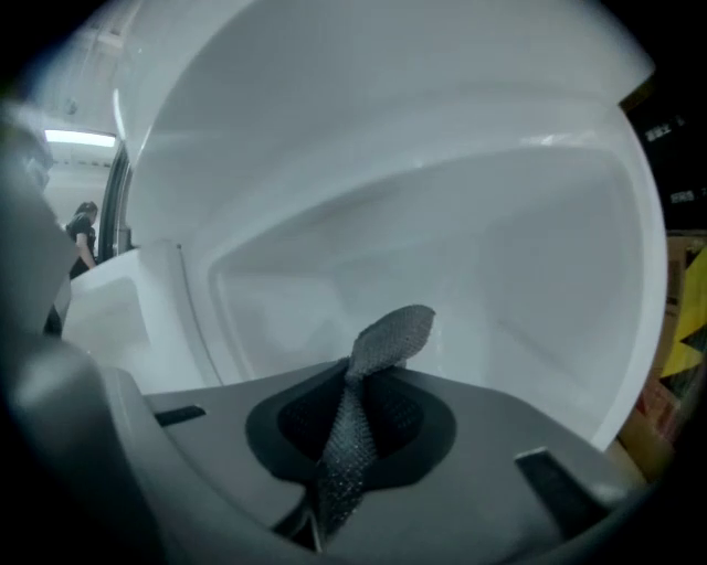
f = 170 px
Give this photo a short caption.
Textured gripper facing a glossy white shell
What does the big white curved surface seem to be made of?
Glossy white plastic
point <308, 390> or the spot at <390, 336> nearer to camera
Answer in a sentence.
The closer one is point <308, 390>.
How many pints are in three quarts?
There are six pints in three quarts.
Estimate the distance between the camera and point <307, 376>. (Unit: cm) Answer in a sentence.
Its depth is about 7.5cm.
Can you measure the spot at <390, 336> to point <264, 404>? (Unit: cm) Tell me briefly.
7.2cm
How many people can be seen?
There is one person visible, in the background on the left.
